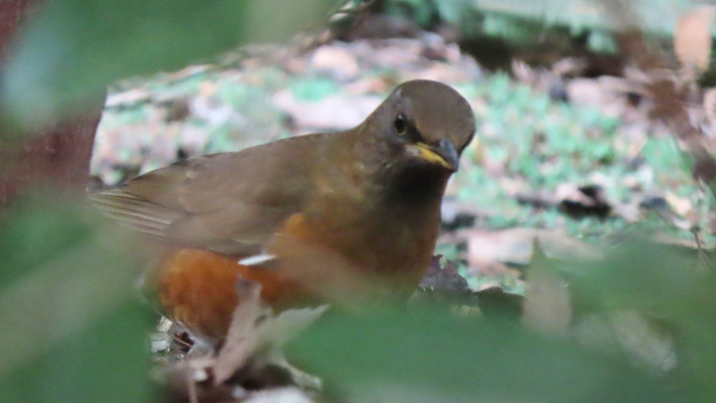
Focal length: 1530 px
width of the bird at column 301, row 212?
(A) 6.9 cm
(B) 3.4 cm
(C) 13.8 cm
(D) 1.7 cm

A

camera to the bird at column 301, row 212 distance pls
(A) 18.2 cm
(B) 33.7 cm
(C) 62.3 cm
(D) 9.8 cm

C

